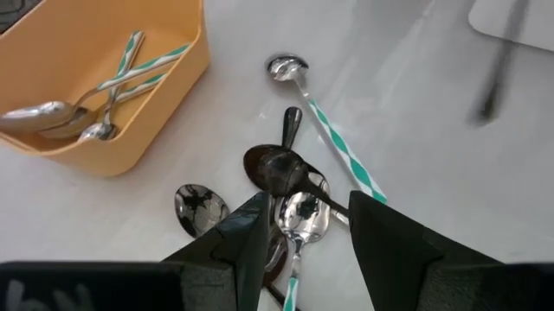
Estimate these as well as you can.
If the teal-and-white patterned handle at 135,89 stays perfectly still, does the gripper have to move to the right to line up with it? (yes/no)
No.
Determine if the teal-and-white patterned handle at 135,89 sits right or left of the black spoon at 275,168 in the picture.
left
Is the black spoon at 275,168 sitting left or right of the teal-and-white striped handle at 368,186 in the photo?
left
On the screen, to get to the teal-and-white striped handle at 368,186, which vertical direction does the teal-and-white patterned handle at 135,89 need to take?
down
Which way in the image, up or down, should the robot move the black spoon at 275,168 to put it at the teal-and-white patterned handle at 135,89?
up
